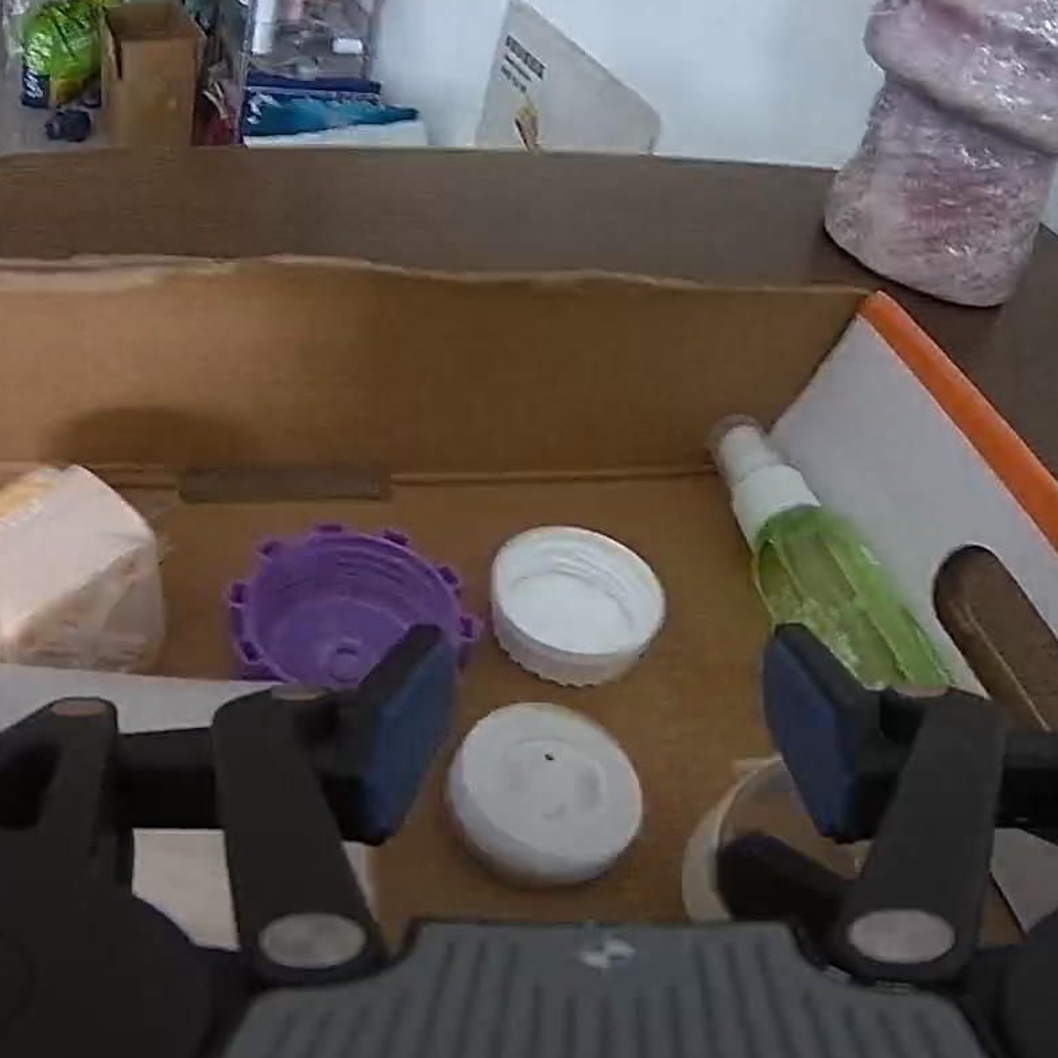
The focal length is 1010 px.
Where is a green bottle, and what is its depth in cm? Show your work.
Position in the image: (816, 572)
Edges: (764, 604), (860, 535)
Size in the image = √((860 − 764)² + (604 − 535)²) = 118 px
Physical size ≈ 3.1 cm
Depth = focal length × physical size / size in the image = 1010 × 3.1 / 118 = 26.5 cm
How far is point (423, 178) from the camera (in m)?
0.431
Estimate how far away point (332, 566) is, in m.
0.214
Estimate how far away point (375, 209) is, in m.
0.398
